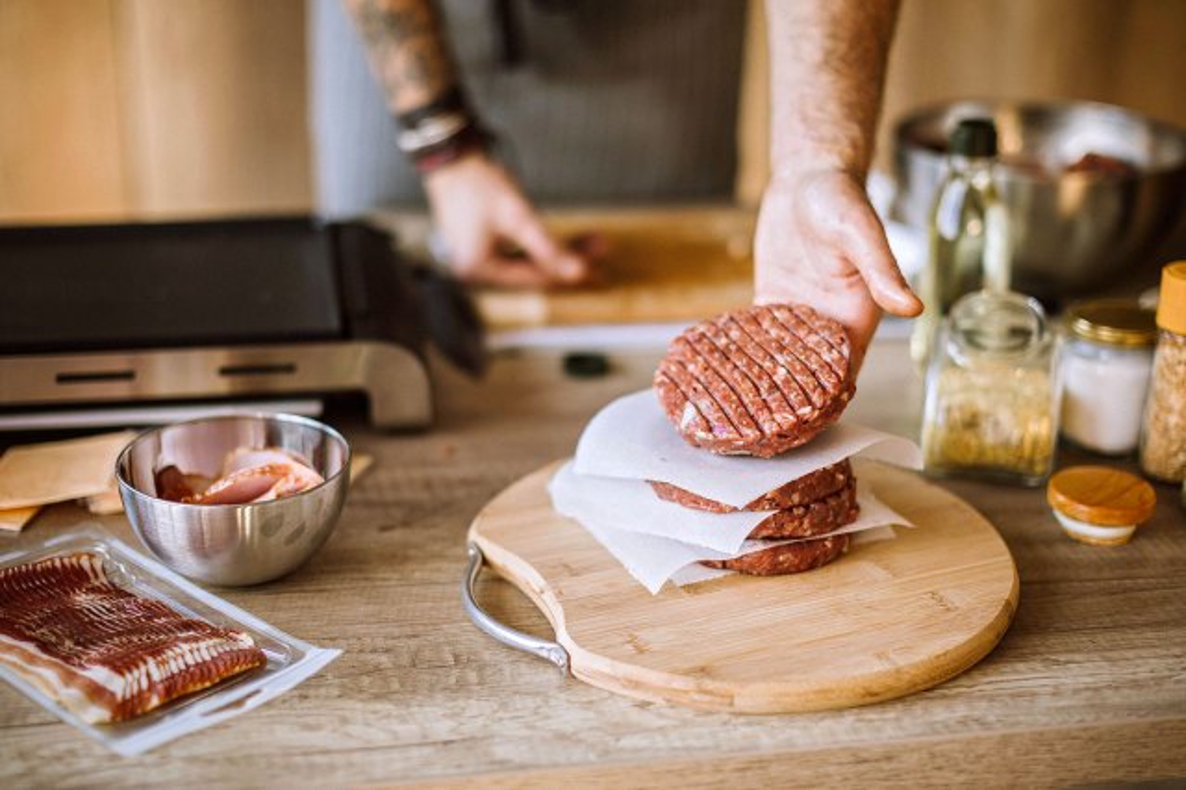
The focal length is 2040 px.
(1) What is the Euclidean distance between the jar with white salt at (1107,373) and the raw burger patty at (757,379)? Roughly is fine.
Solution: around 0.26 meters
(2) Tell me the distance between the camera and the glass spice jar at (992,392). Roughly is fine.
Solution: around 1.25 meters
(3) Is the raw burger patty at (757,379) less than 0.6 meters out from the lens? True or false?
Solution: false
